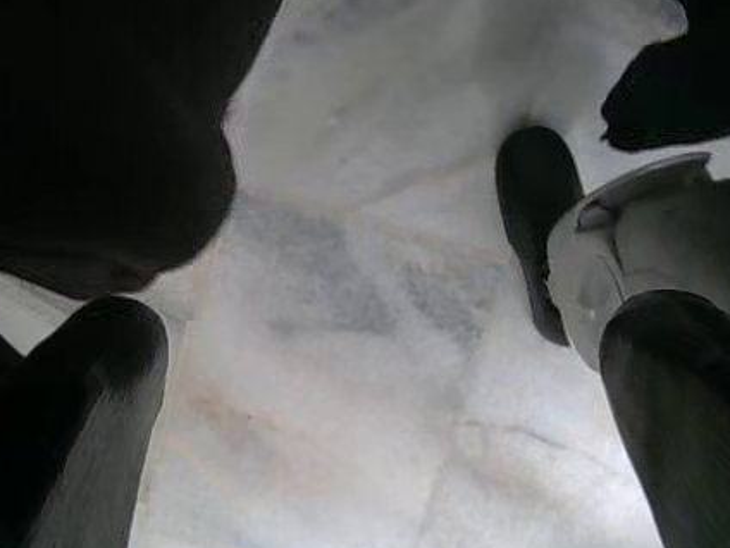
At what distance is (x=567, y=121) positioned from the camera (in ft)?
1.899

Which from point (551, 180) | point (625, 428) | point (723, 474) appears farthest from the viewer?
point (551, 180)

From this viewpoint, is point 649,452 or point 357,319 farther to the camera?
point 357,319

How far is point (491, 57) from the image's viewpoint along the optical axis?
573 millimetres

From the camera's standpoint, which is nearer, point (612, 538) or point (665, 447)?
point (665, 447)

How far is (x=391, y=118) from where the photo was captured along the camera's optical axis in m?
0.583

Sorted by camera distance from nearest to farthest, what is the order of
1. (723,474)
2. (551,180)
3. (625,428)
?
(723,474)
(625,428)
(551,180)

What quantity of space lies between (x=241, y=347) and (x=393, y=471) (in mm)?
180

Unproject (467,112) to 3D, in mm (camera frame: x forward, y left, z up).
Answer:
(581, -85, 133)

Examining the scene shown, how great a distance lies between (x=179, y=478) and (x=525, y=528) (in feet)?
1.071

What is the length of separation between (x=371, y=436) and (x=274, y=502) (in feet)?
0.373

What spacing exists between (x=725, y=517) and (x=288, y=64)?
21.65 inches

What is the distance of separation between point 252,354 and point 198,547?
0.204m

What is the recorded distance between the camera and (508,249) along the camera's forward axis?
1.958ft

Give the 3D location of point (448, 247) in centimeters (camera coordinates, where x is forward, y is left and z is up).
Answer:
(59.8, -7.1, 2.2)

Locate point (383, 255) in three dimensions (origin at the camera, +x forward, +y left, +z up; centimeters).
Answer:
(60.0, -1.5, 1.5)

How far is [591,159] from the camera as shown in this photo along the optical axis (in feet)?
1.914

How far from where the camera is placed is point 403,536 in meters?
0.642

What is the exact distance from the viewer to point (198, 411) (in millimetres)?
626

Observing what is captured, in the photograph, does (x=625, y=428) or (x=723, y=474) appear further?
(x=625, y=428)

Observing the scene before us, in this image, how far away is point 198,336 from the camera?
24.22 inches

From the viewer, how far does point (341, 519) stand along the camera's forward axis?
0.640 metres

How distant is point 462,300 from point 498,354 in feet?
0.190
